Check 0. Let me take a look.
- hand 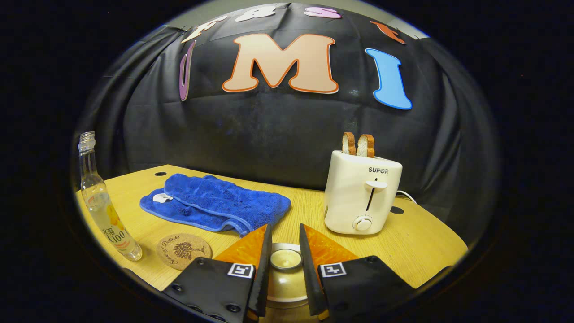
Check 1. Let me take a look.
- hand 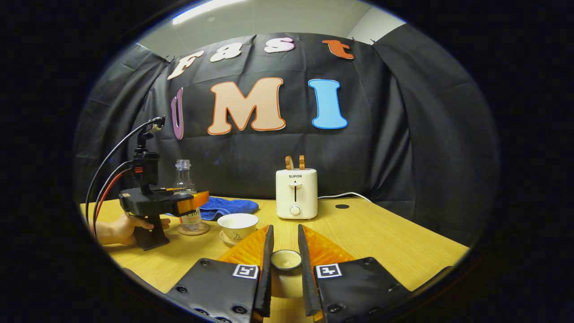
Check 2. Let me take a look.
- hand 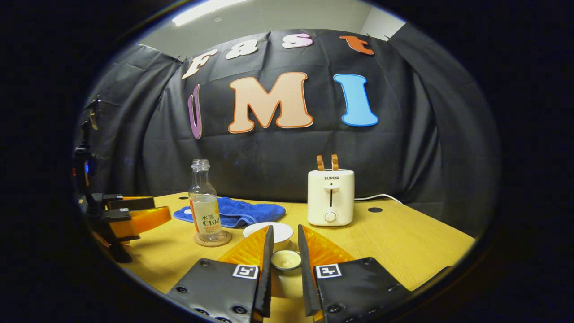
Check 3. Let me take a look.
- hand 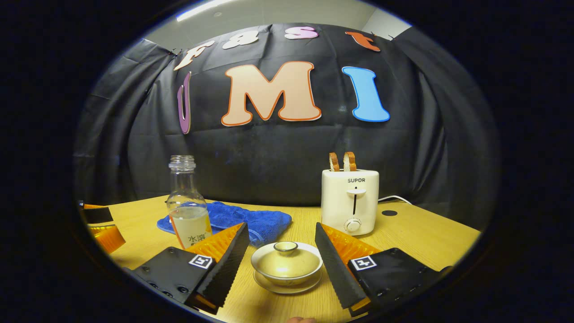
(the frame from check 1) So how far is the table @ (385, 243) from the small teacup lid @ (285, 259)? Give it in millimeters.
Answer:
Roughly 258 mm in a straight line.
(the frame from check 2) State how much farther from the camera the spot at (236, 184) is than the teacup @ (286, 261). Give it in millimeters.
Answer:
Around 588 mm, I think.
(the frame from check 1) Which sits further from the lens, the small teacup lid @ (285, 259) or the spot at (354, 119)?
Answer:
The spot at (354, 119), by depth.
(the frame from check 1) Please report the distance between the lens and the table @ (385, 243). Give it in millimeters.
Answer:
Around 204 mm.
